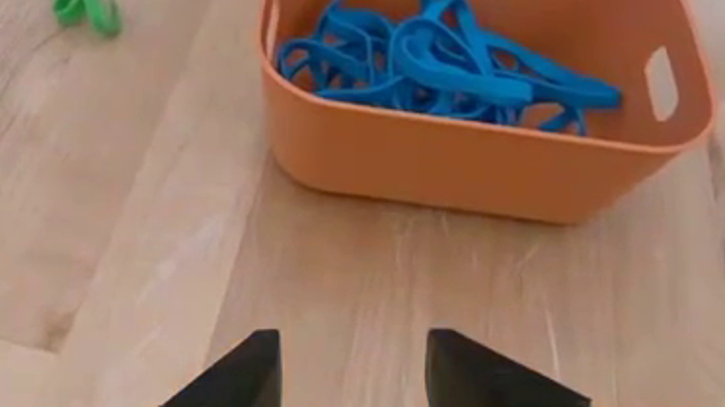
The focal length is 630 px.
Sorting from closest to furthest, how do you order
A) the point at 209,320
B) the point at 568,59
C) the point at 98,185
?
the point at 209,320, the point at 98,185, the point at 568,59

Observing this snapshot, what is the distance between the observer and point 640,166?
0.704 feet

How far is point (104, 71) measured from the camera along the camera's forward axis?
0.871ft

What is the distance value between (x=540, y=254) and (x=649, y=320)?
4.5cm

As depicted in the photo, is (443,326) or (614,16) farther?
(614,16)

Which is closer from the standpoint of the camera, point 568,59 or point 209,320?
point 209,320

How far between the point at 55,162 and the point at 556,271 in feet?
0.645

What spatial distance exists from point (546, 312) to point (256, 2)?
0.192 meters

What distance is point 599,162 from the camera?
214mm

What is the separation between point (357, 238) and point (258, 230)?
38 millimetres

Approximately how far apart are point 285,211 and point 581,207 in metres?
0.109

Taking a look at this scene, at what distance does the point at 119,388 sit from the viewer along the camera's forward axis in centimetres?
19.2

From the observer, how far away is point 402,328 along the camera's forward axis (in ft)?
0.728

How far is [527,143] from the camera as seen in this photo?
20.7cm

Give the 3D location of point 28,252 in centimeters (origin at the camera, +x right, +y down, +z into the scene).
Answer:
(-11.9, 1.7, 21.2)

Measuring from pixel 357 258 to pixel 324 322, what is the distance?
29mm

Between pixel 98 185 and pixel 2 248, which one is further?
pixel 98 185

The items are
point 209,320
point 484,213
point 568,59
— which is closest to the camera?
point 209,320

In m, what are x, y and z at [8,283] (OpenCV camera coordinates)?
(-0.122, 0.027, 0.204)

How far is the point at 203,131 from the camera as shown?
0.840 ft

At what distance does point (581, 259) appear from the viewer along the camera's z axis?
25.2cm

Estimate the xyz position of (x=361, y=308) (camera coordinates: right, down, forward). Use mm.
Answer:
(-1, 38, 224)

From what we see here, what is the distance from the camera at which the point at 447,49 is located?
0.258 m
